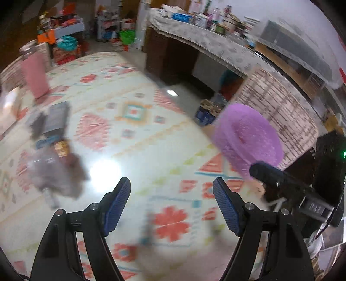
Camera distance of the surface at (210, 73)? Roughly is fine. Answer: 147cm
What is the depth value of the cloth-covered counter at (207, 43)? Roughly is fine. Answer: 77cm
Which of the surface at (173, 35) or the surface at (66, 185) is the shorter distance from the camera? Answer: The surface at (66, 185)
